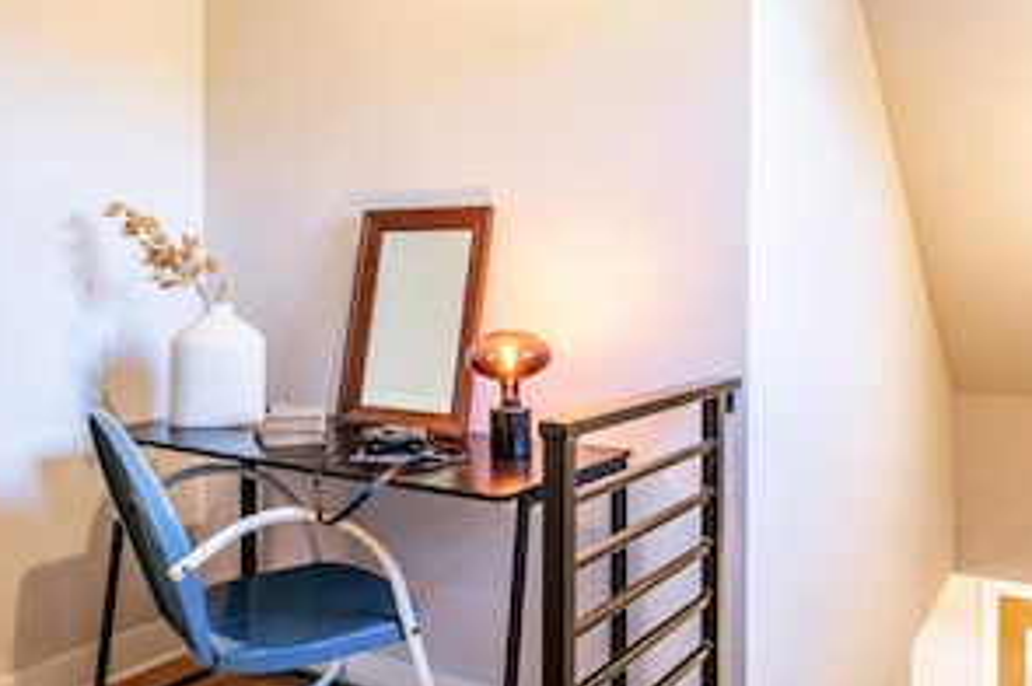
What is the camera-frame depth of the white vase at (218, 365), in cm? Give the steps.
Opposite edges: (217, 301), (217, 429)
Physical size across the view ≈ 32.3 cm
Size in pixels = 429 − 301 = 128 px
Focal length ≈ 940 px
Distance from the camera = focal length × physical size ÷ size in pixels = 940 × 32.3 ÷ 128 = 237.2 cm
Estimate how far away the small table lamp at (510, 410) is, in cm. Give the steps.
Opposite edges: (519, 331), (495, 462)
Physical size across the view ≈ 29.3 cm
Size in pixels = √((519 − 495)² + (462 − 331)²) = 133 px
Distance from the camera = focal length × physical size ÷ size in pixels = 940 × 29.3 ÷ 133 = 207.1 cm
